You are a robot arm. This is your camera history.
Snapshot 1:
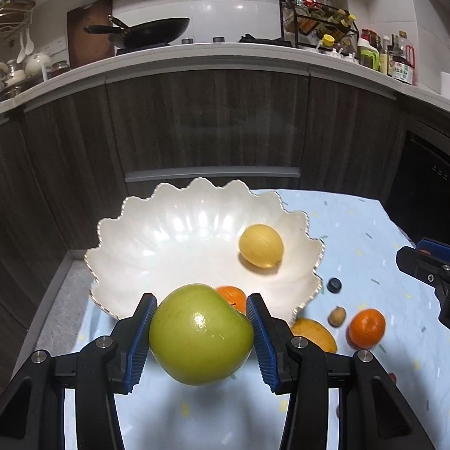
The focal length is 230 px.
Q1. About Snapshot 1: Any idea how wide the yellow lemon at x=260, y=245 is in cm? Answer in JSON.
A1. {"value_cm": 5.9}

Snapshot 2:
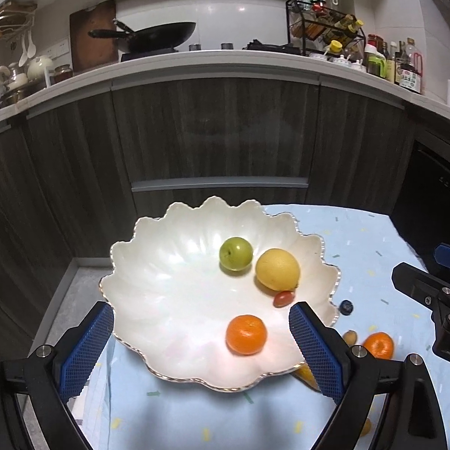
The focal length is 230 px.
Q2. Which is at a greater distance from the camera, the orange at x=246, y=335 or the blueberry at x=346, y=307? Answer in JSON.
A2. {"value": "blueberry"}

